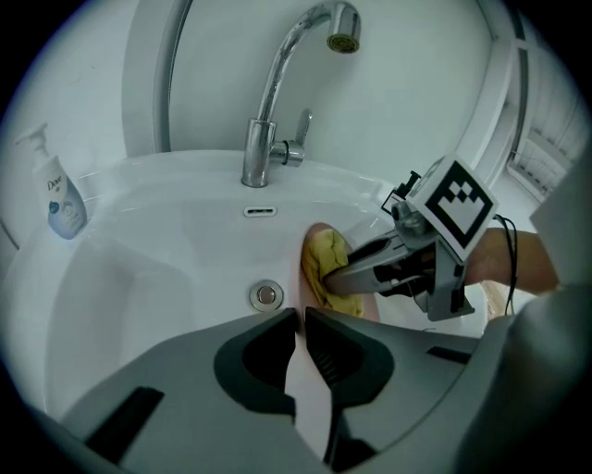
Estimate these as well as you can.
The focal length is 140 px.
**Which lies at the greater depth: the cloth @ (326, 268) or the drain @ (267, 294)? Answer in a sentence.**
Between the cloth @ (326, 268) and the drain @ (267, 294), the more distant from the lens is the drain.

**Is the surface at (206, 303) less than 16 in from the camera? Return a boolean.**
true

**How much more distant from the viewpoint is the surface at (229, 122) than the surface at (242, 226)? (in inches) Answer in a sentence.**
The surface at (229, 122) is more remote from the camera than the surface at (242, 226) by 1.5 in.

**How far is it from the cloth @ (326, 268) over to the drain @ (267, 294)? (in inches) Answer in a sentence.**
Going straight from the cloth @ (326, 268) to the drain @ (267, 294) covers 5.7 in.

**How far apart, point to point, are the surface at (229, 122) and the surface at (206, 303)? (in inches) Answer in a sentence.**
Measured point to point, the surface at (229, 122) and the surface at (206, 303) are 15.7 in apart.

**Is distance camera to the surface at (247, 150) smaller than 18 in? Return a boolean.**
true

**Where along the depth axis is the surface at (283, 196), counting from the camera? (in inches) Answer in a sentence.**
The distance between the lens and the surface at (283, 196) is 9.1 in.

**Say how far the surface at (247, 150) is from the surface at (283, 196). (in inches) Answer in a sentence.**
The vector from the surface at (247, 150) to the surface at (283, 196) has a length of 3.8 in.

